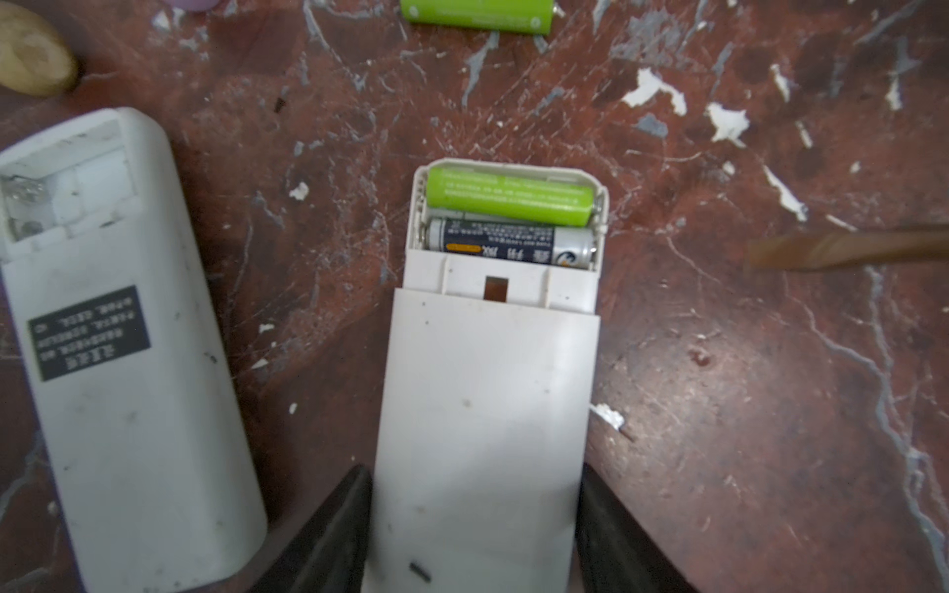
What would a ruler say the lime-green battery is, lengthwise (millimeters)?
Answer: close to 42 mm
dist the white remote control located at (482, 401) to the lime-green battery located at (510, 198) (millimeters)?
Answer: Close to 47 mm.
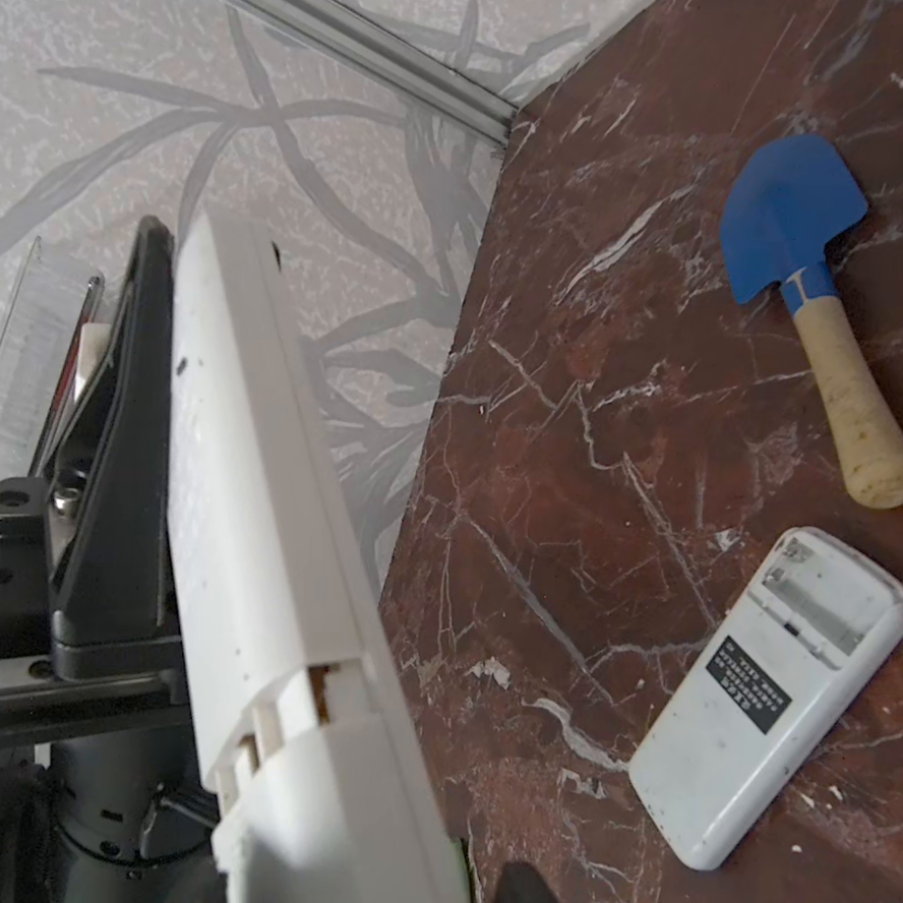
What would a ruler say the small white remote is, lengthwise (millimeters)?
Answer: close to 132 mm
